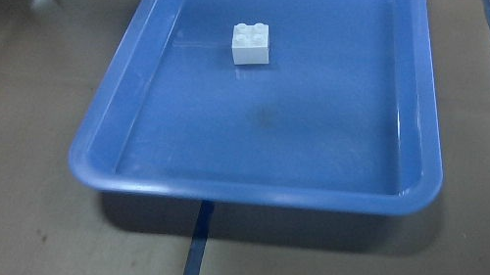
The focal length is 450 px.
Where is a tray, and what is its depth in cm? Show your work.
Location: (327, 127)
Endpoints: (103, 81), (432, 81)
Apparent span = 432 − 103 = 329 px
Actual span ≈ 26.4 cm
Depth = focal length × actual span / apparent span = 450 × 26.4 / 329 = 36.1 cm
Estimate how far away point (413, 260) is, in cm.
30.1
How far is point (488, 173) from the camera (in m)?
0.345
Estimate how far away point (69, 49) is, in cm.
43.8
